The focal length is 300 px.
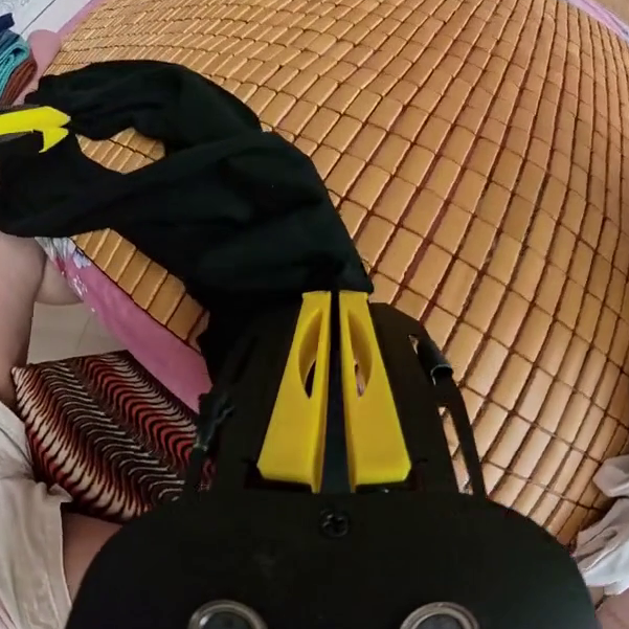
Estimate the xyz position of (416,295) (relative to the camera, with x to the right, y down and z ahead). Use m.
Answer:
(0.085, -0.015, 0.236)

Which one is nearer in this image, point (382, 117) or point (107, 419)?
point (382, 117)

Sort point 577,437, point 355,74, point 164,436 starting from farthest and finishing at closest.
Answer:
1. point 164,436
2. point 355,74
3. point 577,437

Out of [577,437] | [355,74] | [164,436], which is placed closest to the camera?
[577,437]

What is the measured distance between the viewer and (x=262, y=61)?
0.293 meters

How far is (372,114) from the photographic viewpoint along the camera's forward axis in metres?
0.263

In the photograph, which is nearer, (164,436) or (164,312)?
(164,312)

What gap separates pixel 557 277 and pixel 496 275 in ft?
0.224

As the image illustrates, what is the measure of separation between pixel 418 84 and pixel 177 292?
34.9cm

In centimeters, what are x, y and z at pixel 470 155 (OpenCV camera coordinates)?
(15.6, -15.8, 24.3)

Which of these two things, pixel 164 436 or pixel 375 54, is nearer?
pixel 375 54

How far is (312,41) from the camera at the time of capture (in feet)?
0.955

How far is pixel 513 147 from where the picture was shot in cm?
23.7

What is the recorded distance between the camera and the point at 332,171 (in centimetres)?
26.2

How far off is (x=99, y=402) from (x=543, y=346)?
565 mm

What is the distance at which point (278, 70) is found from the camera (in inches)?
11.27

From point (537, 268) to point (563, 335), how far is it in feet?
0.222

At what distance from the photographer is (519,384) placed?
215mm

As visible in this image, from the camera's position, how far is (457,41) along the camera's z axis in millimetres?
266

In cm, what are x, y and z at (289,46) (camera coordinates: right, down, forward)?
(-3.9, -35.4, 29.3)

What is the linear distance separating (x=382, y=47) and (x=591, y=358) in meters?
0.436

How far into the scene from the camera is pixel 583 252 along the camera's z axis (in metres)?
0.216

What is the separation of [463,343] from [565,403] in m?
0.125
